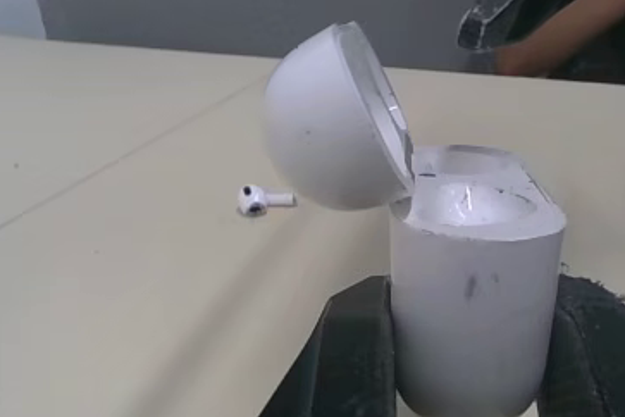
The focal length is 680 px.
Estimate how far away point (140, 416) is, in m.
0.22
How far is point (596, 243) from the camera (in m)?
0.33
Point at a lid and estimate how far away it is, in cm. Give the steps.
Position in the image: (333, 119)
Endpoints: (300, 45), (365, 207)
Apparent span = sqrt((365 - 300)^2 + (207 - 45)^2) = 175 px
Real span: about 2.0 cm
Depth = focal length * real span / apparent span = 680 * 2.0 / 175 = 7.8 cm
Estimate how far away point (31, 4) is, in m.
0.81
